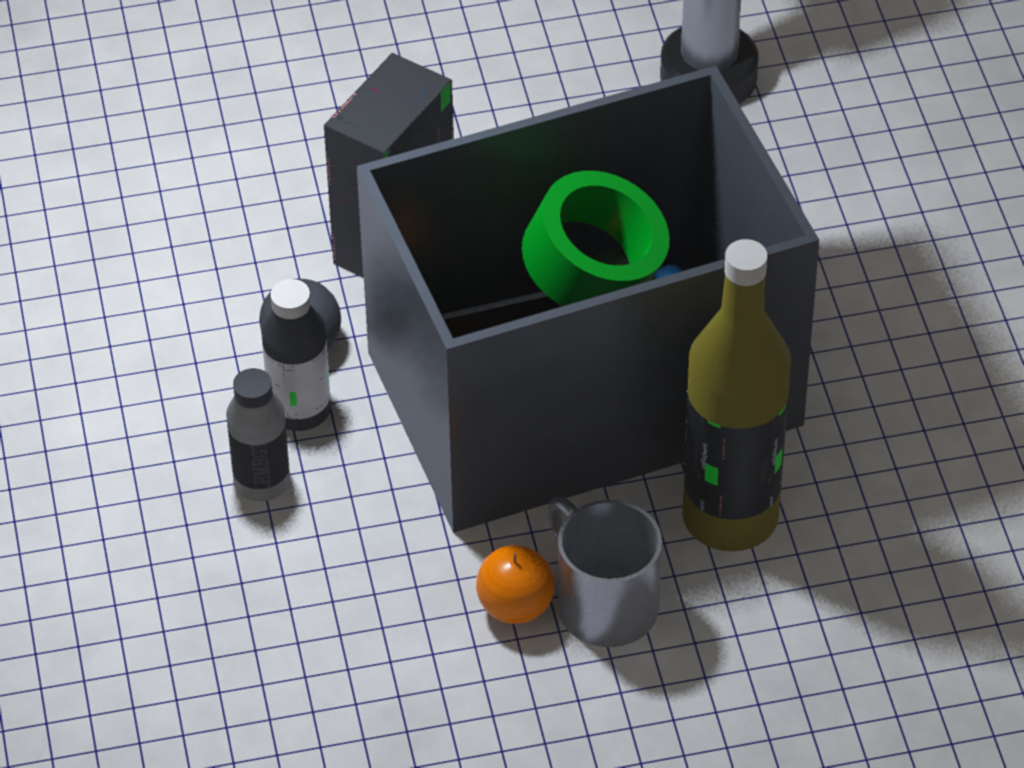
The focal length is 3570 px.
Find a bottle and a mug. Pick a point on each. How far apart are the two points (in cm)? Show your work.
Bottle: at (257, 437), depth ≈ 275.9 cm
Mug: at (607, 570), depth ≈ 276.6 cm
Gap across the image ≈ 28.9 cm
Depth gap = 276.6 − 275.9 = 0.7 cm
Total distance = √(gap across the image² + depth gap²) = √(28.9² + 0.7²) = 28.9 cm
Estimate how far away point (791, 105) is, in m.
3.10
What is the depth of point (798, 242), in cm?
269.5
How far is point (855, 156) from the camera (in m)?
3.06
